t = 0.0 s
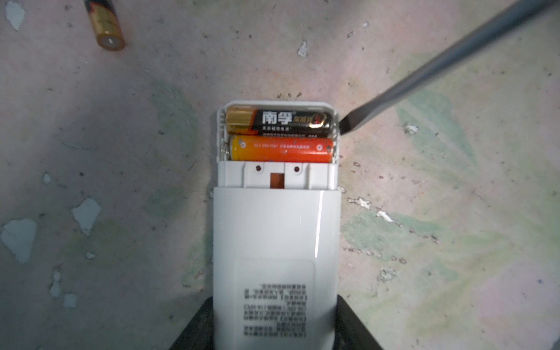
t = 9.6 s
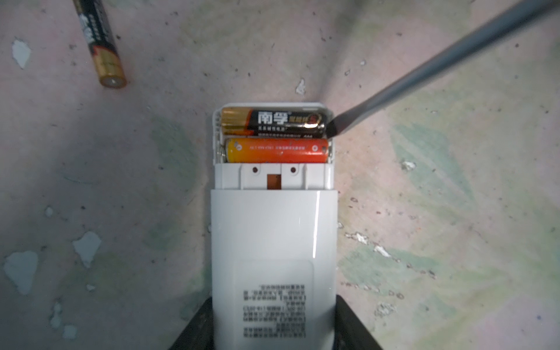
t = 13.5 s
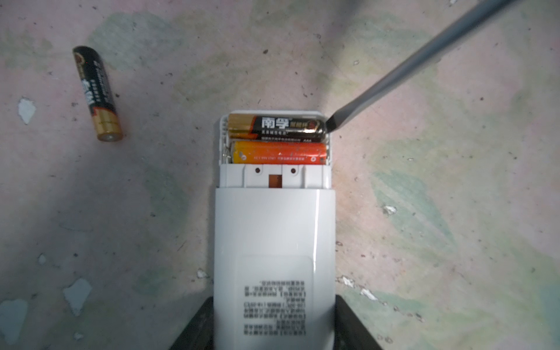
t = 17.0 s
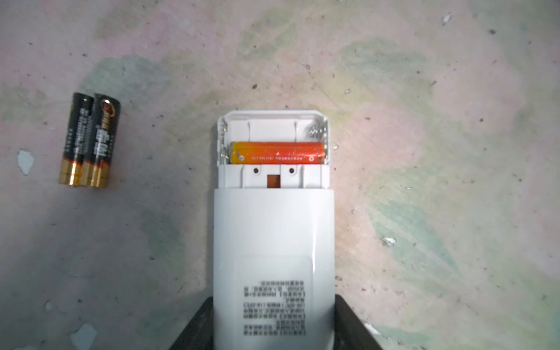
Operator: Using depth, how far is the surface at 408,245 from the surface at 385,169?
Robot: 3.7 centimetres.
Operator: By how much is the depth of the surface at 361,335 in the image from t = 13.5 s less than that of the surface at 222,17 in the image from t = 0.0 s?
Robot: 2.6 centimetres.
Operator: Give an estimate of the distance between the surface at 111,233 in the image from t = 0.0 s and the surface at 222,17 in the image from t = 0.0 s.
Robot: 11.1 centimetres.
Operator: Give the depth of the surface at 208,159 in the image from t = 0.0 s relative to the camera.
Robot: 9.5 centimetres.
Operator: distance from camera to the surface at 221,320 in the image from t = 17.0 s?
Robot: 8.3 centimetres.
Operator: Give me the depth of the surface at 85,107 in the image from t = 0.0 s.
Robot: 9.5 centimetres.
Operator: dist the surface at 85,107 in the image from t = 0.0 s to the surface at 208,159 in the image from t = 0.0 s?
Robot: 6.4 centimetres.
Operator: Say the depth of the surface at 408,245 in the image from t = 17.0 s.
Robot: 9.7 centimetres.
